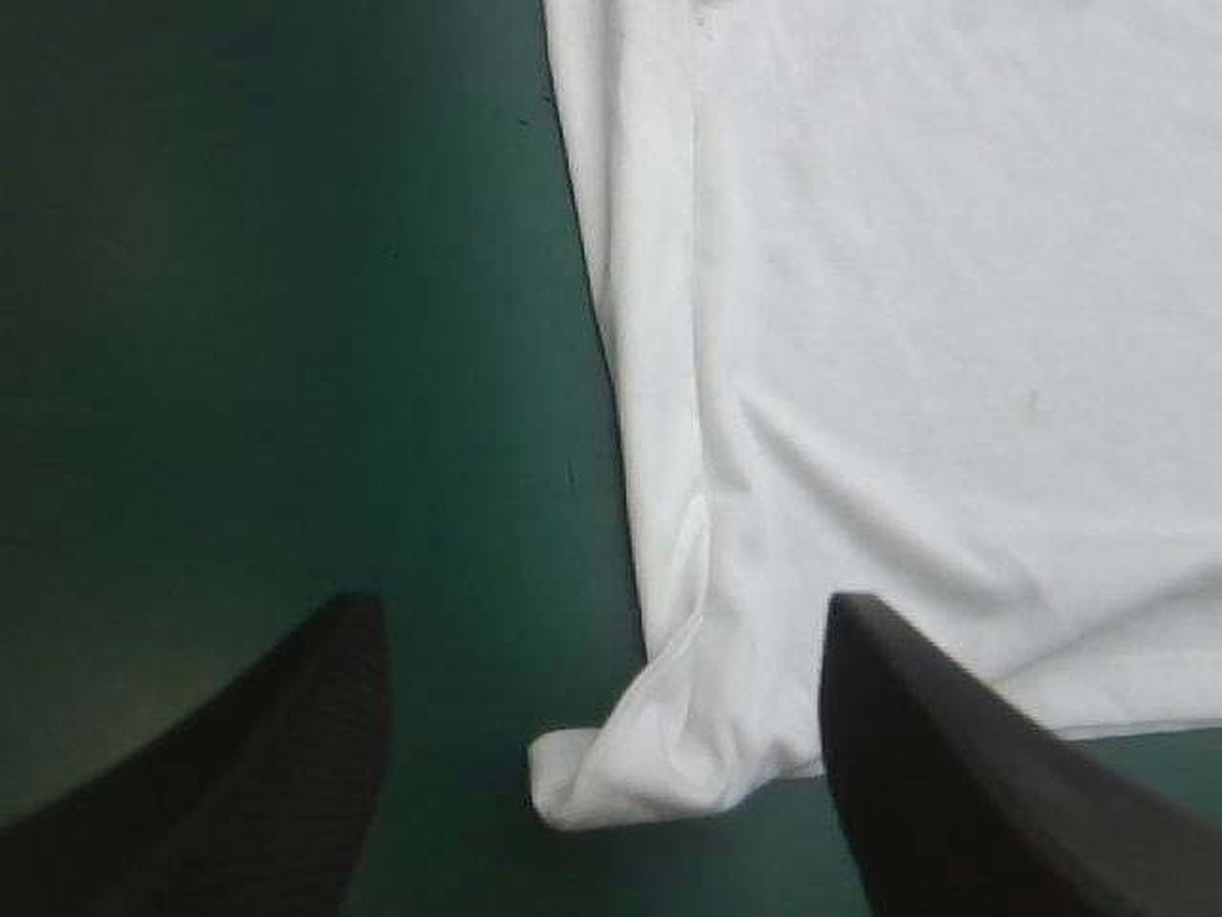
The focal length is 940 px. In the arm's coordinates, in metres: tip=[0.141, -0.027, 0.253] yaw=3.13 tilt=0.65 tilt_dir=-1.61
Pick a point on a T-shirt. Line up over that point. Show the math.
T-shirt: at (902, 239)
Going straight down, the gripper lands at: (603, 679)
Gap right in the picture ≈ 0.112 m
Gap up in the picture ≈ 0.149 m
Picture right, in the arm's axes = (cos(yaw), sin(yaw)) = (cos(3.13), sin(3.13)) = (-1.000, 0.012)
Picture up, in the arm's axes = (-sin(yaw), cos(yaw)) = (-0.012, -1.000)
Move = gap right · picture right + gap up · picture up = 0.112 · (-1.000, 0.012) + 0.149 · (-0.012, -1.000) = (-0.114, -0.148) m
Target = tip + move = (0.141, -0.027) + (-0.114, -0.148) = (0.027, -0.175) m
Length of the move = √((-0.114)² + (-0.148)²) = 0.187 m
Already lined up (within 0.02 m)? 0.187 ≥ 0.02, so no
